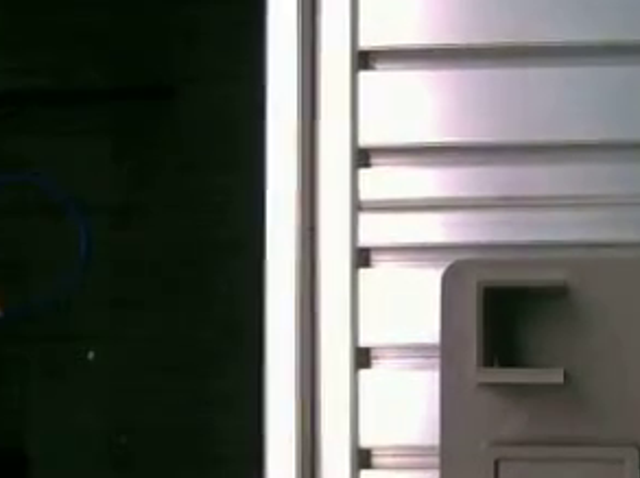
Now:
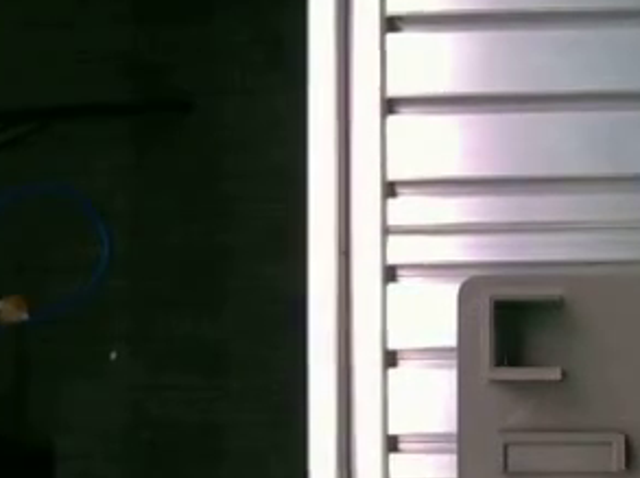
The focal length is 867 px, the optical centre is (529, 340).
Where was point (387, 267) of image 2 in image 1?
[359, 249]
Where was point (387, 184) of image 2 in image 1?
[359, 151]
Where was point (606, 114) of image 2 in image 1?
[617, 69]
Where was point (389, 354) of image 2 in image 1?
[361, 352]
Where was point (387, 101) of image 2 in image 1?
[360, 54]
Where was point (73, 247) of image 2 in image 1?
[49, 241]
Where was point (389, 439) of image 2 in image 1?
[361, 453]
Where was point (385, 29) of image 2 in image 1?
out of view
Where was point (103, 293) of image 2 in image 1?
[81, 290]
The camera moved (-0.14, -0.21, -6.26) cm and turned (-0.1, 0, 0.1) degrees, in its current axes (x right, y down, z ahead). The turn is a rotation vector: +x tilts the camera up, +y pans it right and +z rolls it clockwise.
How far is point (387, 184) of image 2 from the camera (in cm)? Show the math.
Match in image 1: (359, 151)
Lens distortion: small
With the camera's turn undone = (359, 151) rotated by (0.1, 0, -0.1) degrees = (359, 150)
Disparity in y = 150 - 184 = -34 px
Pixels from centre = 150 - 340 = -190 px
Depth = (focal length * move down - pixels from centre * move ahead) / disparity = (867 * (-0.21) - (-190) * (-6.26)) / (-34) = (-182.07 - 1189.4) / (-34) = -1371.47 / (-34) = 40.3 cm
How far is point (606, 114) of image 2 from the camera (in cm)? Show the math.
Match in image 1: (617, 69)
Lens distortion: small
With the camera's turn undone = (617, 69) rotated by (0.1, 0, -0.1) degrees = (617, 67)
Disparity in y = 67 - 114 = -47 px
Pixels from centre = 67 - 340 = -273 px
Depth = (focal length * move down - pixels from centre * move ahead) / disparity = (867 * (-0.21) - (-273) * (-6.26)) / (-47) = (-182.07 - 1708.98) / (-47) = -1891.05 / (-47) = 40.2 cm
